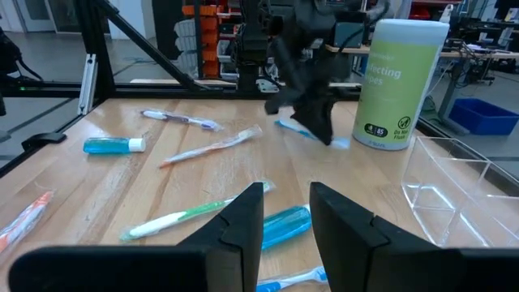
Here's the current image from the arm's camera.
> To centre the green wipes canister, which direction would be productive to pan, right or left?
Right.
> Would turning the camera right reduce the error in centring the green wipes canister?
Yes.
